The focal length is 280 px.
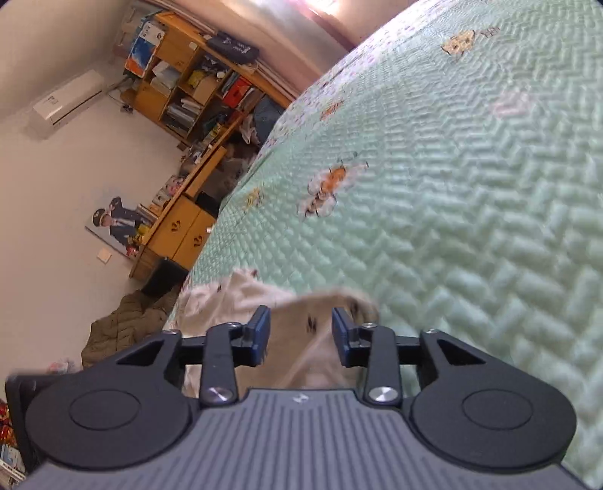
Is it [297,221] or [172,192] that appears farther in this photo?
[172,192]

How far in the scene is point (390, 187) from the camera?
0.256 meters

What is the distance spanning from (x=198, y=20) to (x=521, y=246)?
270.8 cm

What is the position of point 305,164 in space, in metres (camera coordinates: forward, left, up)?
(0.532, -0.006, 0.157)

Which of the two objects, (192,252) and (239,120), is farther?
(239,120)

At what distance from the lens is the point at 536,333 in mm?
90

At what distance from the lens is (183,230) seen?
151.6 centimetres

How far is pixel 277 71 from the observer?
2024 mm

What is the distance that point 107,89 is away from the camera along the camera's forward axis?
196.2cm

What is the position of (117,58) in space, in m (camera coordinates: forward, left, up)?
(2.049, 2.023, 2.041)

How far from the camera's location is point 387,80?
457 millimetres

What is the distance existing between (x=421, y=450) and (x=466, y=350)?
0.129ft

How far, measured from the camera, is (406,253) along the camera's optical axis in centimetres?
19.2

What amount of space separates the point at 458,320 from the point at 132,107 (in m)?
3.031

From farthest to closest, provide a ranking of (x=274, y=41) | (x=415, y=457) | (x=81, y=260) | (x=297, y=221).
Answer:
(x=274, y=41) > (x=81, y=260) > (x=297, y=221) > (x=415, y=457)

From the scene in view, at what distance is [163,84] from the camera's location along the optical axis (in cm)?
198.6

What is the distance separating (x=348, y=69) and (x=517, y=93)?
35.90 inches

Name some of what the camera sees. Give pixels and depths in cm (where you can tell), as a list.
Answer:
- wooden bookshelf (196,83): 202.8 cm
- brown puffer jacket (128,324): 122.7 cm
- garment (294,324)
- desk (181,230): 150.8 cm
